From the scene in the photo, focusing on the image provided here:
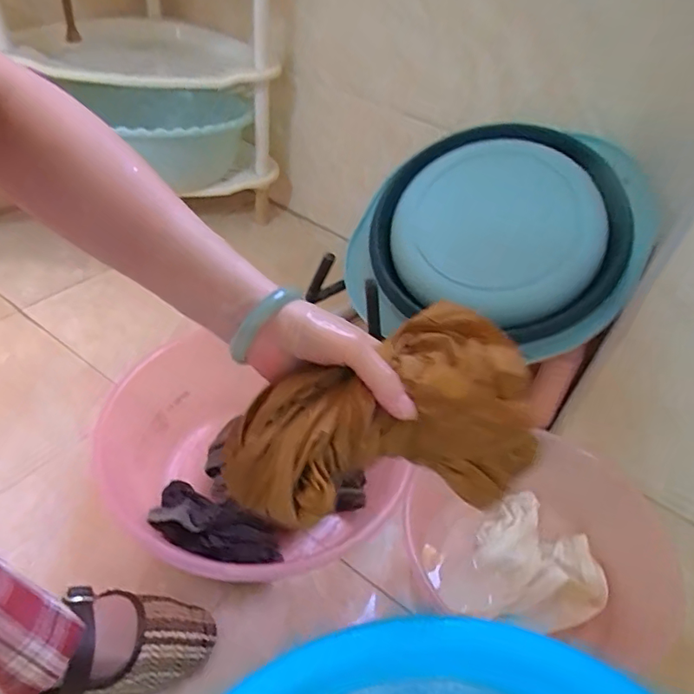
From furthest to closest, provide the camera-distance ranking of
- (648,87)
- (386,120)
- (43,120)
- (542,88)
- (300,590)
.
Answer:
(386,120), (542,88), (648,87), (300,590), (43,120)

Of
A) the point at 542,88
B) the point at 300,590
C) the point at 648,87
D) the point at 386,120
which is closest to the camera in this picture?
the point at 300,590

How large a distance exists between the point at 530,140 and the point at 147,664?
2.569 feet

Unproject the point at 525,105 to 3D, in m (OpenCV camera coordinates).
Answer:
(0.276, -0.373, 0.811)

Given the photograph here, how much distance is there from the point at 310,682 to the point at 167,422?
388 millimetres

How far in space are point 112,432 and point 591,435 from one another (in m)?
0.651

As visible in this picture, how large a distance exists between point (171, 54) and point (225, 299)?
2.789ft

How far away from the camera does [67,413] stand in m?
0.732

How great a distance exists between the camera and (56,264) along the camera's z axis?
94.0 cm

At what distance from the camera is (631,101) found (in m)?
0.709

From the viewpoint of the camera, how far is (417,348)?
0.381 m

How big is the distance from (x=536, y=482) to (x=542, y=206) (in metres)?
0.373

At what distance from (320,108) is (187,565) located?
0.841 metres

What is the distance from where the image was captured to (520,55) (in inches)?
29.11

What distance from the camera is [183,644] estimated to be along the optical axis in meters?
0.493

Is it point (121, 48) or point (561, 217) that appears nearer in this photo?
point (561, 217)

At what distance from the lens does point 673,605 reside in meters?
0.710

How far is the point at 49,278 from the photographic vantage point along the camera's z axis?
0.928m

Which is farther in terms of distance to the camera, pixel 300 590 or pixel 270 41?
pixel 270 41

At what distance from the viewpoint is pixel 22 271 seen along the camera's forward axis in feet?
3.033

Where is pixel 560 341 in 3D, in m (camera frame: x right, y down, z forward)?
(0.269, -0.006, 0.649)

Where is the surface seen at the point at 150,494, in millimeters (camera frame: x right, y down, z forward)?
(-230, 174, 601)

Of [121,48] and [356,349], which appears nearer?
[356,349]
